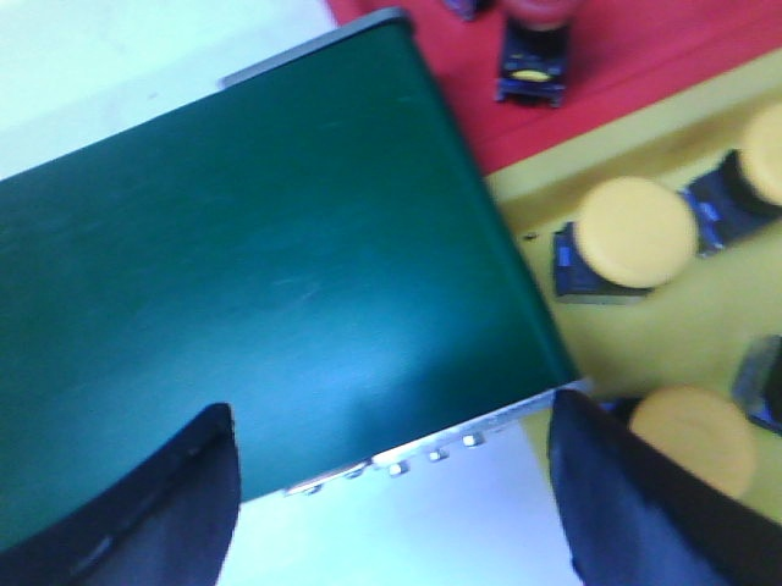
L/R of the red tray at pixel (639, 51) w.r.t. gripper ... Right
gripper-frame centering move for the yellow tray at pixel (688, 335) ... Right 13 cm, down 5 cm
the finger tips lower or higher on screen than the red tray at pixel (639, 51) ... Lower
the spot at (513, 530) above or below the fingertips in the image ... Below
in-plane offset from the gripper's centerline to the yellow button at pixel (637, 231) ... Right 8 cm, up 1 cm
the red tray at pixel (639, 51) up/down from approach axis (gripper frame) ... Up 7 cm
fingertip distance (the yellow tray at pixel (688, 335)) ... 20 cm
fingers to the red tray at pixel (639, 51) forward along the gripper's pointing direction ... 22 cm
